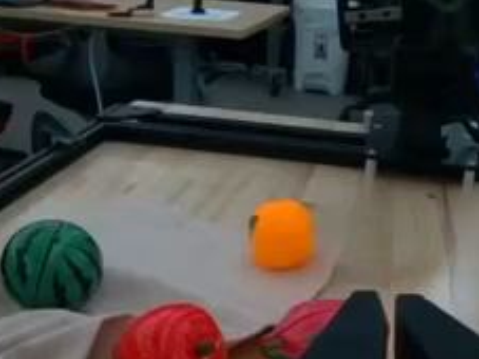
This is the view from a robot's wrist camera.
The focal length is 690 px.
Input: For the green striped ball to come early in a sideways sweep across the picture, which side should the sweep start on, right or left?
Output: left
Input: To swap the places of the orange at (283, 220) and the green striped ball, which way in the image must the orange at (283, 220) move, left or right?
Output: left
